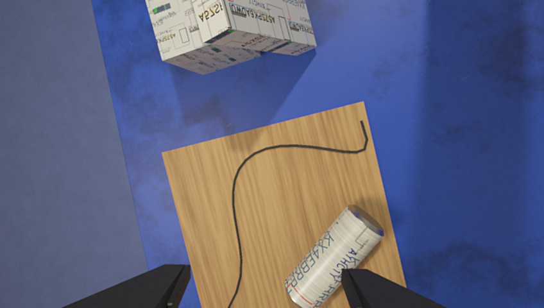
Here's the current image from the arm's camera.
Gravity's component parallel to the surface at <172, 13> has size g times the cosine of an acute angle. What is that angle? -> 90 deg
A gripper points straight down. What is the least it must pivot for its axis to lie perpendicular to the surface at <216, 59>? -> 90 deg
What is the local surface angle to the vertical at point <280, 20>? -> 22 deg
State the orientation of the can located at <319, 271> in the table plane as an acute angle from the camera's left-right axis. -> 53 deg
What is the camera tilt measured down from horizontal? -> 77 deg
